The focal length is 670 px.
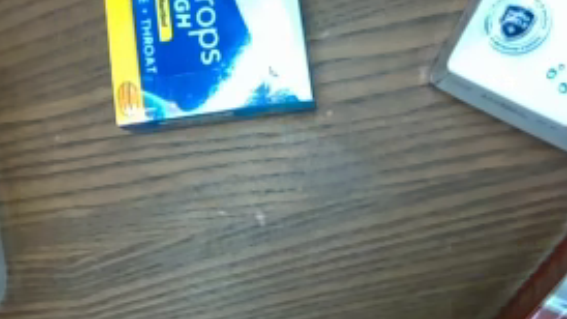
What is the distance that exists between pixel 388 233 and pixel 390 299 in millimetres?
27

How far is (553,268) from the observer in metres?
0.269

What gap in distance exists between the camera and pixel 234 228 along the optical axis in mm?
292

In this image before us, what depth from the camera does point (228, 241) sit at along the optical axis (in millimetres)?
292

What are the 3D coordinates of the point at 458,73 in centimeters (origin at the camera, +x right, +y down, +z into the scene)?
(6.1, -3.1, 25.6)

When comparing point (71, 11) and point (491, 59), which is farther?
point (71, 11)

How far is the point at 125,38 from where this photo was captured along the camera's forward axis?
0.903 feet

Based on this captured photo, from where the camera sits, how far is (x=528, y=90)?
253 millimetres

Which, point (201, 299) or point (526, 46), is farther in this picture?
point (201, 299)

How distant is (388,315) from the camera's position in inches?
11.25

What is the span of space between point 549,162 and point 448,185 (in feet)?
0.129

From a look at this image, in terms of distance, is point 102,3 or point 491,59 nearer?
point 491,59

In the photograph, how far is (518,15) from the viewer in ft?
0.826

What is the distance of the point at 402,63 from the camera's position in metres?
0.292

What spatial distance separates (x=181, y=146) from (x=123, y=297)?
7.3cm

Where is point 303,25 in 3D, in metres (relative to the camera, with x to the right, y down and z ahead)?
(0.007, -0.057, 0.296)

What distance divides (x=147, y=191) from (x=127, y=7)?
80mm

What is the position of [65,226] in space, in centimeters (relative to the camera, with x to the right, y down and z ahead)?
(-10.0, 3.1, 29.7)

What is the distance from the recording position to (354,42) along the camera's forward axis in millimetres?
294

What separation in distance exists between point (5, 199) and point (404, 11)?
197 mm

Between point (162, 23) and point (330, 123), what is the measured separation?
0.082 metres
